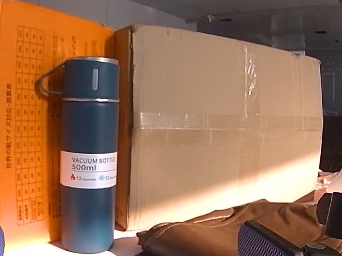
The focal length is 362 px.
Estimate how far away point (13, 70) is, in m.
0.375
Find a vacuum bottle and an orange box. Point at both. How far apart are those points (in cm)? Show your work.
Vacuum bottle: at (88, 162), depth: about 39.0 cm
Orange box: at (25, 123), depth: about 39.2 cm
Gap in the image plane: about 8.3 cm
Depth gap = 39.2 - 39.0 = 0.2 cm
Straight-line distance = sqrt(gap in the image plane^2 + depth gap^2) = sqrt(8.3^2 + 0.2^2) = 8.3 cm
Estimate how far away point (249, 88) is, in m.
0.542
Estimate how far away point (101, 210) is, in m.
0.402
